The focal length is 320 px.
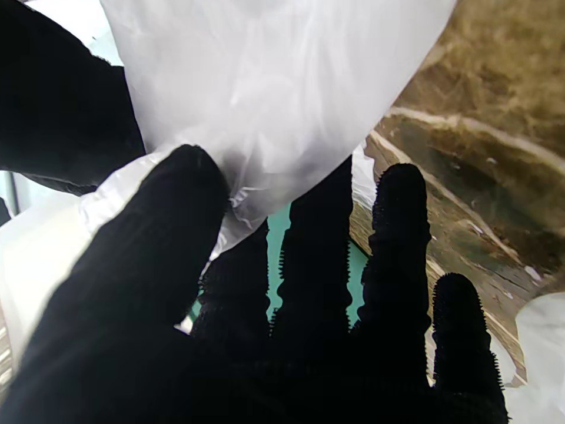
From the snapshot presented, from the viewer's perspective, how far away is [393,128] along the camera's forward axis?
12.6 centimetres

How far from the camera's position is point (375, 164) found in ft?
0.514

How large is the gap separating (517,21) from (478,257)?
100 mm

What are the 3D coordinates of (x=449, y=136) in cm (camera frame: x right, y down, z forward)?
(5.3, -2.4, 10.2)

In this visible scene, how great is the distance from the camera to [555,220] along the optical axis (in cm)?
8.9

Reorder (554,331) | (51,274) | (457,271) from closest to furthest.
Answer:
1. (554,331)
2. (457,271)
3. (51,274)

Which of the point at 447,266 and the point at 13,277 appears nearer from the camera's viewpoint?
the point at 447,266

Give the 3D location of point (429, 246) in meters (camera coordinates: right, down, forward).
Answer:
(0.079, 0.019, 0.171)

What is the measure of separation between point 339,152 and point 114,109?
157 millimetres

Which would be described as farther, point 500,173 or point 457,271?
point 457,271

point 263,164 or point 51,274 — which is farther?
point 51,274

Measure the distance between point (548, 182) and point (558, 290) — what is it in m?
0.048

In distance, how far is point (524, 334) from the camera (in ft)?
0.467

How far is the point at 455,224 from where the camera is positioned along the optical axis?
0.135 m

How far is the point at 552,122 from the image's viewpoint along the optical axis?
7.1cm

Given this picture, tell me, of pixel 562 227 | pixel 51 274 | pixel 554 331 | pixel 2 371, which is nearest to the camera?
pixel 562 227

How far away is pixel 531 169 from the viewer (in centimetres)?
8.5

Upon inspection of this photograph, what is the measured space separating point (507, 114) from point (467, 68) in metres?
0.015

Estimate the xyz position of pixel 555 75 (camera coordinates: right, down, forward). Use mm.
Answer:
(56, -28, 64)

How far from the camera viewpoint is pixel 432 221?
150 millimetres

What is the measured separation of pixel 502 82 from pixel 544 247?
0.058 meters

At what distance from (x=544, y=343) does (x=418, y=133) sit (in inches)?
4.05

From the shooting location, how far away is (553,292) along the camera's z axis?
0.358 ft
